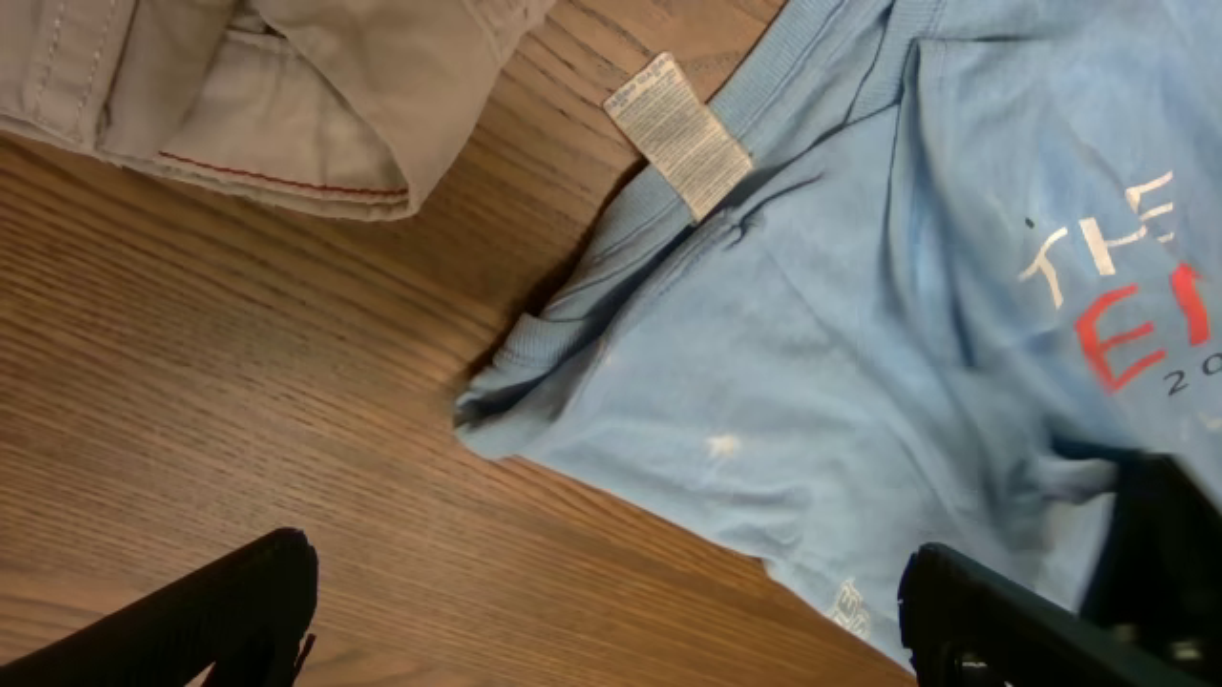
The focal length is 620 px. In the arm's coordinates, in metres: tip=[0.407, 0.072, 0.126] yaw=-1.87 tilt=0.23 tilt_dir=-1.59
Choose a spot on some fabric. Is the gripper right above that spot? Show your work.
Fabric: pixel (298, 104)
Spot straight below the gripper: (528, 298)
Offset right in the picture: about -0.052 m
Offset up in the picture: about 0.064 m
Picture right, in the arm's axes = (cos(yaw), sin(yaw)) = (cos(-1.87), sin(-1.87)) = (-0.295, -0.956)
Picture up, in the arm's axes = (-sin(yaw), cos(yaw)) = (0.956, -0.295)
Move = offset right * picture right + offset up * picture up = -0.052 * (-0.295, -0.956) + 0.064 * (0.956, -0.295) = (0.077, 0.031) m
Target = tip + move = (0.407, 0.072) + (0.077, 0.031) = (0.484, 0.103) m
Length of the move = sqrt(0.077^2 + 0.031^2) = 0.083 m
Lined up (within 0.02 m)? 0.083 >= 0.02, so no
